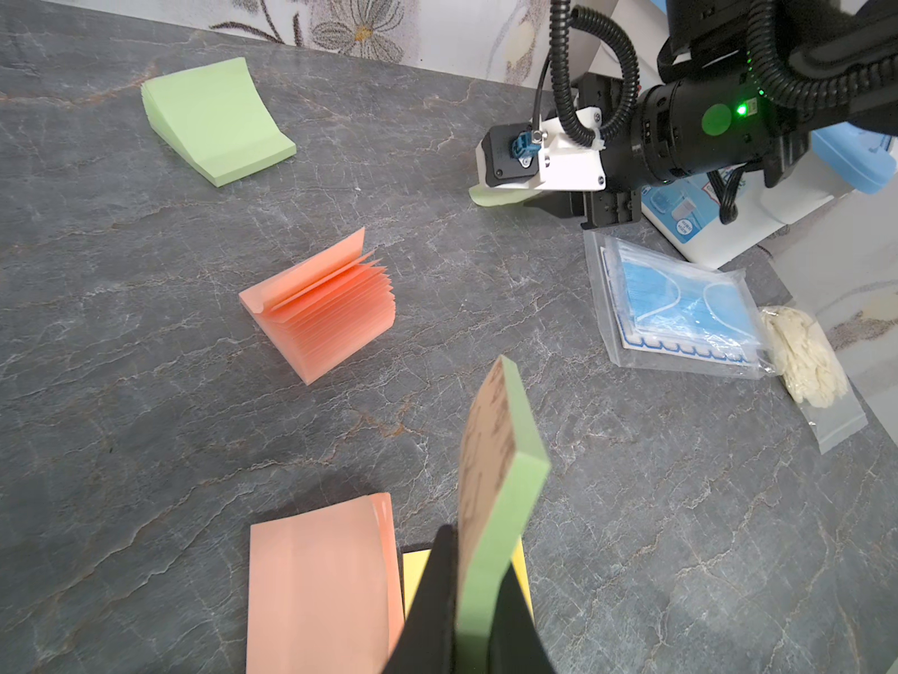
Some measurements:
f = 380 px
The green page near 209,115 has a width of 0.078 m.
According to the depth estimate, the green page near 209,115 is 0.296 m from the camera.
